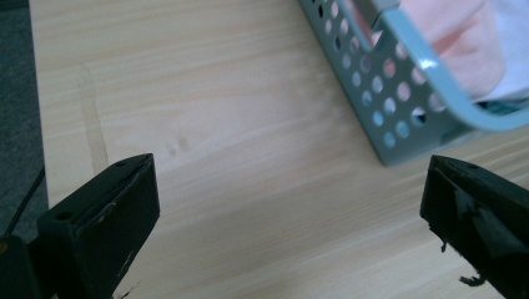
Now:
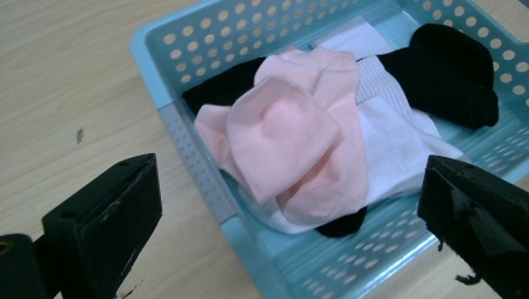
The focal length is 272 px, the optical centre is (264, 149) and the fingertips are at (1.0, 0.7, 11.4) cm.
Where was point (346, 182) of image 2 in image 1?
[484, 55]
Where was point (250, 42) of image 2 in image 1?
out of view
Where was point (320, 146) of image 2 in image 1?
[455, 19]
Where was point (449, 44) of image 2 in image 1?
out of view
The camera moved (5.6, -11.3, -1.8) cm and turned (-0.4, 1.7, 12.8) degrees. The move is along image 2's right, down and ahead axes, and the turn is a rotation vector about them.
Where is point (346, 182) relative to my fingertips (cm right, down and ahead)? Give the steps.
Same point in image 1: (484, 55)
Lens distortion: small
With the camera's turn undone = (484, 55) rotated by (0.4, -1.7, -12.8) degrees = (446, 10)
Parallax in y = 10 - 182 = -172 px
Pixels from centre = 10 - 149 = -139 px
Depth = (focal length × move down - pixels from centre × move ahead) / parallax = (272 × (-11.3) - (-139) × (-1.8)) / (-172) = (-3073.6 - 250.2) / (-172) = -3323.8 / (-172) = 19.3 cm
Right of the camera = (x - centre x) × depth / focal length = (346 - 264) × 19.3 / 272 = 5.8 cm
Down from the camera = (y - centre y) × depth / focal length = (182 - 149) × 19.3 / 272 = 2.3 cm
From the fingertips = (right, down, depth) - fingertips = (5.8, 2.3, 19.3) - (1.0, 0.7, 11.4) = (4.8, 1.6, 7.9) cm
Between the fingers? no
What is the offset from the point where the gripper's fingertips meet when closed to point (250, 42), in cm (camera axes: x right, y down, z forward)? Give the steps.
Same point in image 1: out of view, so can't triangulate
Estimated depth ≈ 25.0 cm
Right of the camera = (x - centre x) × depth / focal length = (250 - 264) × 25.0 / 272 = -1.3 cm
Down from the camera = (y - centre y) × depth / focal length = (42 - 149) × 25.0 / 272 = -9.8 cm
From the fingertips = (right, down, depth) - fingertips = (-1.3, -9.8, 25.0) - (1.0, 0.7, 11.4) = (-2.3, -10.5, 13.6) cm
Between the fingers? no
